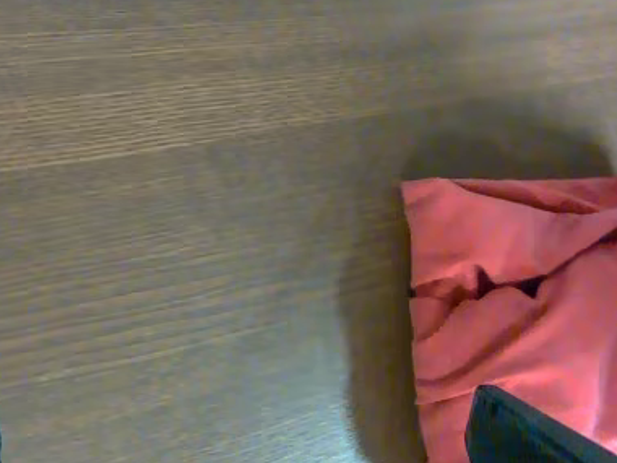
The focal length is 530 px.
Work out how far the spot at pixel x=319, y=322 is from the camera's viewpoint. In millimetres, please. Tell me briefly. Roughly 299 millimeters from the viewpoint.
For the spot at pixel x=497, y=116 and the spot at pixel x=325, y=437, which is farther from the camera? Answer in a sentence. The spot at pixel x=497, y=116, it's more distant.
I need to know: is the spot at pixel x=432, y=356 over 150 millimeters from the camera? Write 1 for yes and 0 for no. 1
